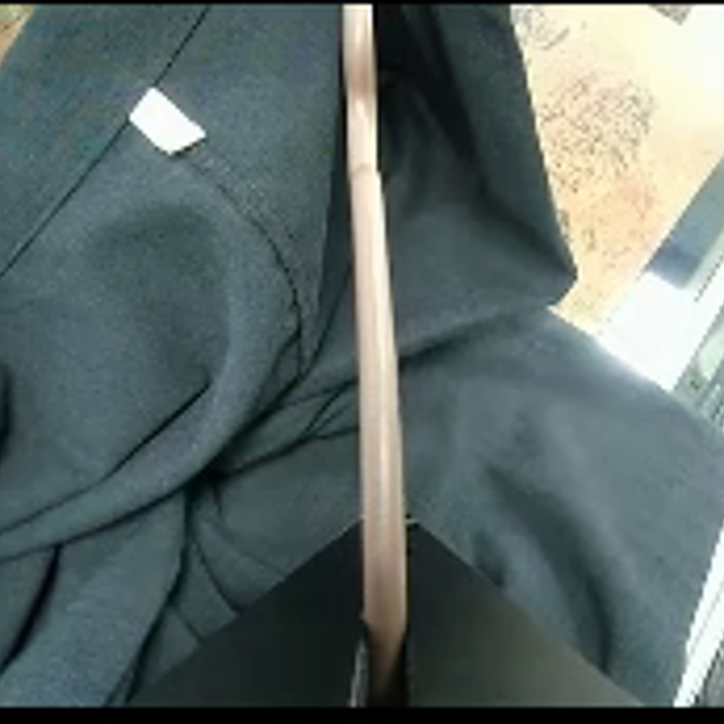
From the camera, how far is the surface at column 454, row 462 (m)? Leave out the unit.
0.410

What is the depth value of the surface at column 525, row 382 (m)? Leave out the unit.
0.438

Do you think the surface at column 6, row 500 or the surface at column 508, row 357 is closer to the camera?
surface at column 6, row 500

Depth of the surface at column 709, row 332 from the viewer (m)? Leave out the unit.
0.496

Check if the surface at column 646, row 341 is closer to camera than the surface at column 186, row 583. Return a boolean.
false

